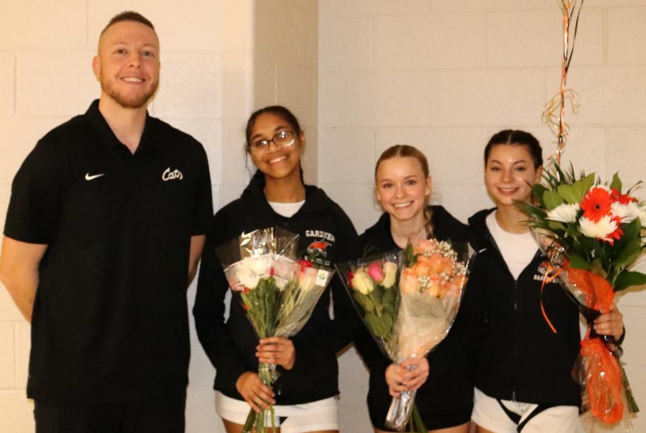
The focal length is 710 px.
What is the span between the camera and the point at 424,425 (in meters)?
2.62

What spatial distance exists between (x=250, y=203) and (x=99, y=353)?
82 centimetres

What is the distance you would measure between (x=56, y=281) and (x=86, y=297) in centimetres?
13

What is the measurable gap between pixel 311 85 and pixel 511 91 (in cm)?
102

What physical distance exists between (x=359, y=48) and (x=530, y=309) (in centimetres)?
171

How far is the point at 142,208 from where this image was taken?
246 centimetres

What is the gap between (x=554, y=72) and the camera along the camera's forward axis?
3551mm

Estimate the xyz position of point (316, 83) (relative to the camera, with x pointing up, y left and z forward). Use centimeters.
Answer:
(71, 3, 377)

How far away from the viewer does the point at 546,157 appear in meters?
3.54

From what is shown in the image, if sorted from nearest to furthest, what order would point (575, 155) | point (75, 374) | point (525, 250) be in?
point (75, 374) < point (525, 250) < point (575, 155)

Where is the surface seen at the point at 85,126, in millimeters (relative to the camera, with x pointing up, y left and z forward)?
(314, 827, 2465)

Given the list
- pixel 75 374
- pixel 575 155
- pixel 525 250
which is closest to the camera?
pixel 75 374

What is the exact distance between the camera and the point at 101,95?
2840mm

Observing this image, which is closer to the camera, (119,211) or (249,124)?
(119,211)

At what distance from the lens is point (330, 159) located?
377 cm

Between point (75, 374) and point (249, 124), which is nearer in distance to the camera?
point (75, 374)

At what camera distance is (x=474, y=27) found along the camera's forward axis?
3.62m

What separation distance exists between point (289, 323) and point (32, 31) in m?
1.77

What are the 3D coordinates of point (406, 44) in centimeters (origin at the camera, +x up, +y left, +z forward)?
(90, -43, 368)

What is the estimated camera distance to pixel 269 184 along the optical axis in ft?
9.44

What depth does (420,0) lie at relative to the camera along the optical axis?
3.67m

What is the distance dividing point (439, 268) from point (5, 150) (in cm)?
196

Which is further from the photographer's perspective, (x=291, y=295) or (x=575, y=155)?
(x=575, y=155)
